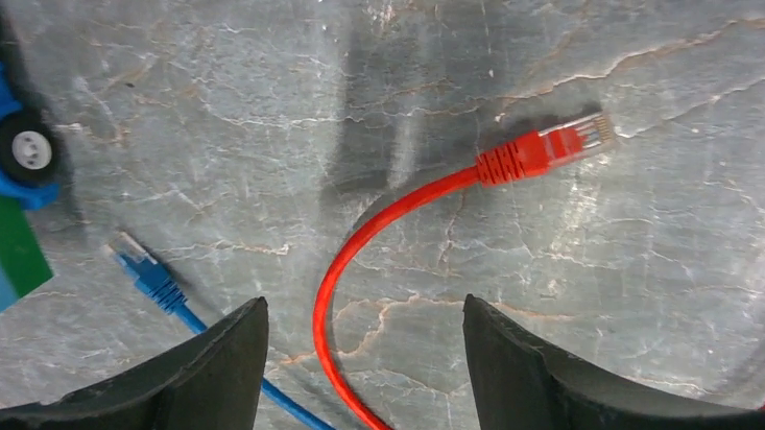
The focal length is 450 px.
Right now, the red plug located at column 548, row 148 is 3 in from the gripper tips.
